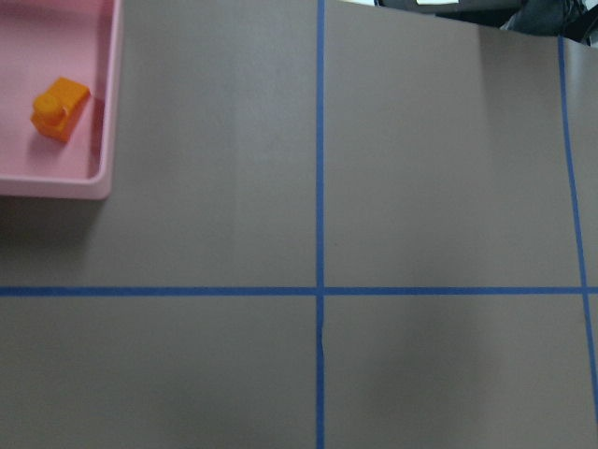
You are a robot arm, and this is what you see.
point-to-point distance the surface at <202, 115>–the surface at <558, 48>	58 cm
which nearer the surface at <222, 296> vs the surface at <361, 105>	the surface at <222, 296>
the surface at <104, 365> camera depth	44 cm
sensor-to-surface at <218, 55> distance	53 cm
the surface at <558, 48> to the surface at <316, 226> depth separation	16 cm
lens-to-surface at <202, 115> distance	51 cm
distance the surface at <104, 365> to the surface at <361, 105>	43 cm
